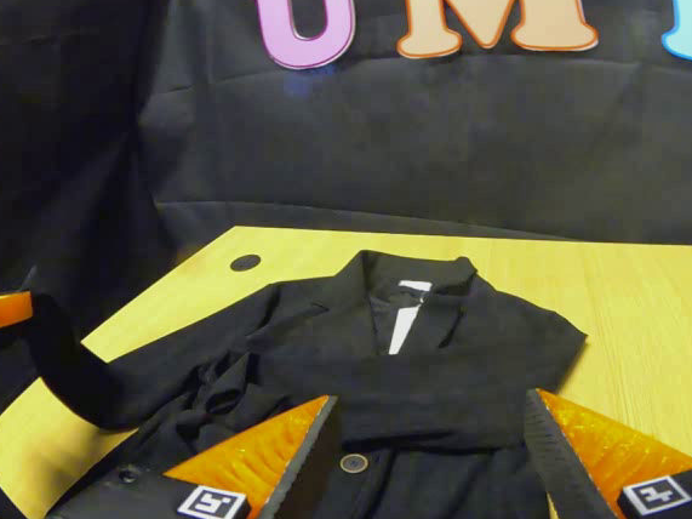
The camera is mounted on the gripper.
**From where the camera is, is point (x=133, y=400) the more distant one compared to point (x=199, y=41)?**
No.

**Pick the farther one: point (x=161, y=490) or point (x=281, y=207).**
Point (x=281, y=207).

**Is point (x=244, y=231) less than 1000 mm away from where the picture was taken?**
Yes.

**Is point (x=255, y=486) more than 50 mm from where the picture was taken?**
Yes.

